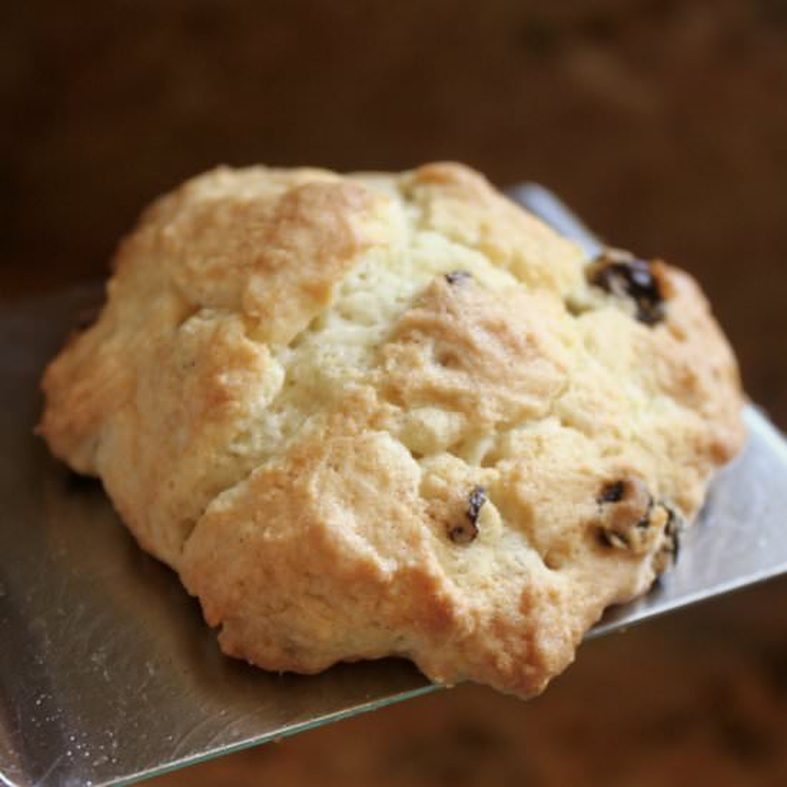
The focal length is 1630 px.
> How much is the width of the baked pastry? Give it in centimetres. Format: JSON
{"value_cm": 7.5}
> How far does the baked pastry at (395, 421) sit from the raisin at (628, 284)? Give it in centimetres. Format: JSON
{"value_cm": 4.3}
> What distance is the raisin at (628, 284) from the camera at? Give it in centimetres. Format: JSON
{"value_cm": 20.6}
